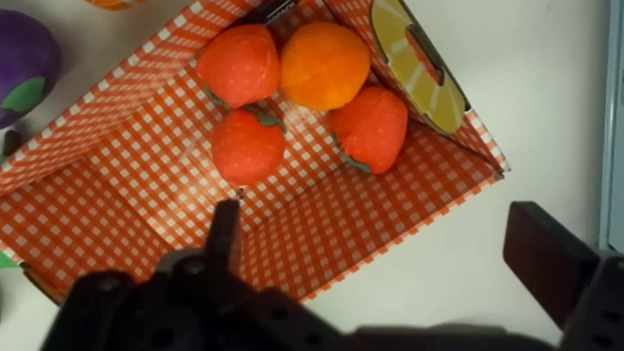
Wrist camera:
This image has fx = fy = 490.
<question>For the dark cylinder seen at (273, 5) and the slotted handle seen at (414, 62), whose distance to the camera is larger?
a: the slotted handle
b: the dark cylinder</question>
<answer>b: the dark cylinder</answer>
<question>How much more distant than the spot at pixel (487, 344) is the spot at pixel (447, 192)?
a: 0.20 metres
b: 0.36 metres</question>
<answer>a: 0.20 metres</answer>
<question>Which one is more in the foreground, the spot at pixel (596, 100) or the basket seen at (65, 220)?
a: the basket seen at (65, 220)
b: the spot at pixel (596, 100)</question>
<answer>a: the basket seen at (65, 220)</answer>
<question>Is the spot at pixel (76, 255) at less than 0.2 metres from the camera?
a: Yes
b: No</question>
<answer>b: No</answer>
